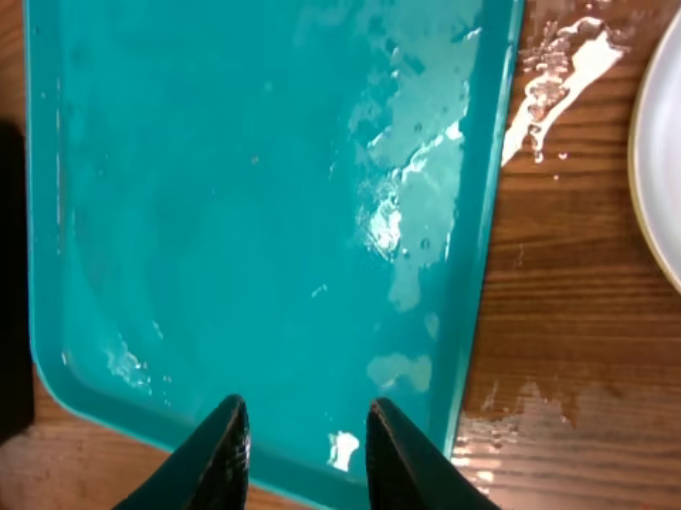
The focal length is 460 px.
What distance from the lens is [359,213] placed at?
0.794ft

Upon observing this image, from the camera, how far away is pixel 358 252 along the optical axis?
0.245 m

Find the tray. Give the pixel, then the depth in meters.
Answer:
(267, 184), 0.257 meters

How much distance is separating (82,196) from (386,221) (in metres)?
0.215

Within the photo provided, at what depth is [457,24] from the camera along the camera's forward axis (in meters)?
0.214

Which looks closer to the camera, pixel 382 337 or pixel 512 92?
pixel 512 92

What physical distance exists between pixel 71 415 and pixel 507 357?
1.047 feet

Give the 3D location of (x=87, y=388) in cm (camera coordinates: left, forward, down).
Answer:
(18.9, 32.9, 10.0)

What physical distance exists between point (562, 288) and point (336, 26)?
0.167 m

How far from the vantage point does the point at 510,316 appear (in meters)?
0.225

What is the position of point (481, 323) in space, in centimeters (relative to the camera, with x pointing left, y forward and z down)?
(-6.8, 23.0, 3.3)

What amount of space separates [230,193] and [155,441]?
0.581ft

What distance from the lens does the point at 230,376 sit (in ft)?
0.930

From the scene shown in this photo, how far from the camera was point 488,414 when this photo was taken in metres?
0.234

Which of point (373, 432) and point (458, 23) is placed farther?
point (458, 23)

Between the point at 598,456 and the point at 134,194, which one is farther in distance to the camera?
the point at 134,194

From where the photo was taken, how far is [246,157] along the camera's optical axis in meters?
0.260

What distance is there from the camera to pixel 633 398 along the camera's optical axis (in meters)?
0.213
